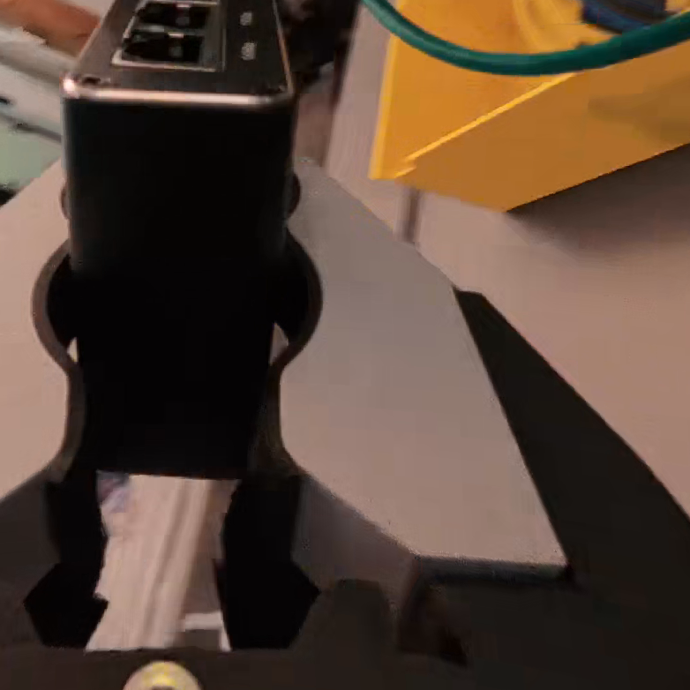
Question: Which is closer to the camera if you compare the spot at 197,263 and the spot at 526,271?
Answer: spot at 197,263

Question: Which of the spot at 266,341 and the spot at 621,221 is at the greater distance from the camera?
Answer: spot at 621,221

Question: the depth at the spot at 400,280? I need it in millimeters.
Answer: 100

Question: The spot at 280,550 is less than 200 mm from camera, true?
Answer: Yes.

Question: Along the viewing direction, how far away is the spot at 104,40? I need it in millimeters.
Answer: 84

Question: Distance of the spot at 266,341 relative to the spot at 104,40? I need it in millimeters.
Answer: 46

